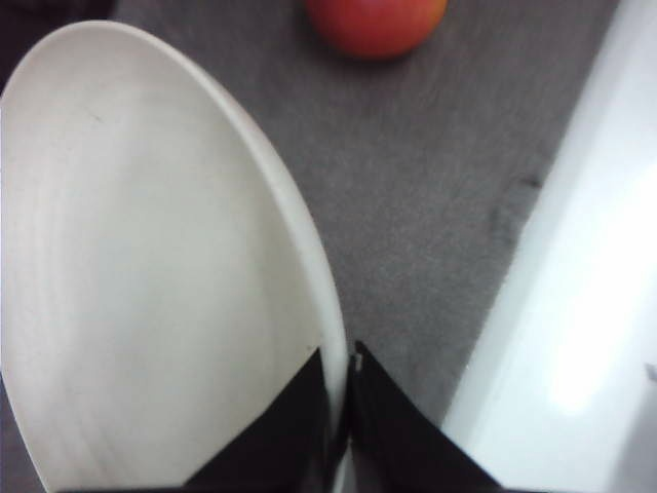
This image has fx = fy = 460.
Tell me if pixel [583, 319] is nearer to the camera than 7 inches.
nope
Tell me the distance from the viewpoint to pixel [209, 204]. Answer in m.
I'd say 0.148 meters.
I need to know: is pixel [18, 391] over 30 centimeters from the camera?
nope
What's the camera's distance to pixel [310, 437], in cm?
I'd say 8.1 centimeters.
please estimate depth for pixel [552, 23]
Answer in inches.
10.5 inches from the camera.
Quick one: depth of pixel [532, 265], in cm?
Maybe 25.8 centimeters.
